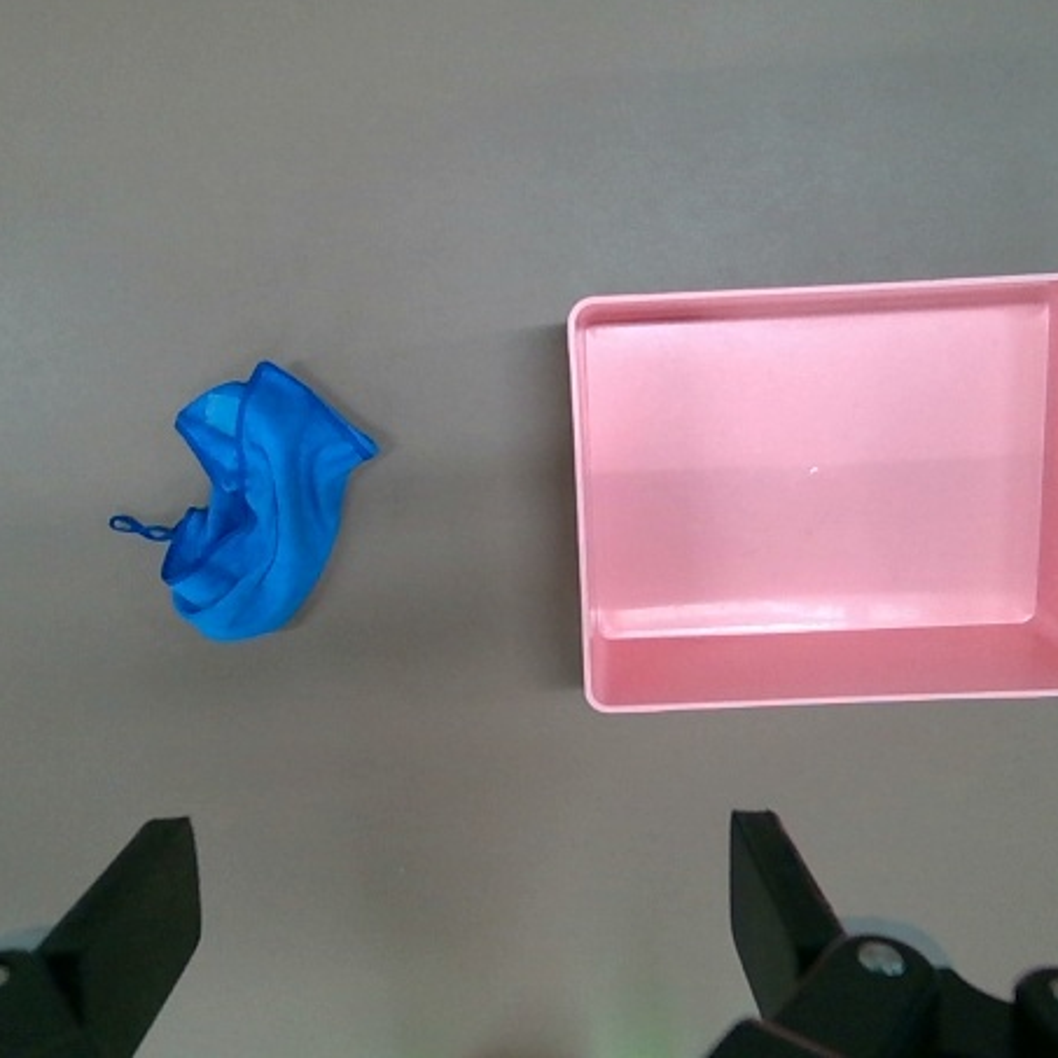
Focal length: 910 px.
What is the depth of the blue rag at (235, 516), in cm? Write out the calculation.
Actual size: about 17.2 cm
Edges: (176, 608), (315, 395)
Size in the image = sqrt((315 - 176)^2 + (608 - 395)^2) = 254 px
Depth = focal length * actual size / size in the image = 910 * 17.2 / 254 = 61.6 cm
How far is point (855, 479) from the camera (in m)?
0.602
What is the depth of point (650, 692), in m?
0.567
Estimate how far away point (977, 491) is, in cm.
60.0
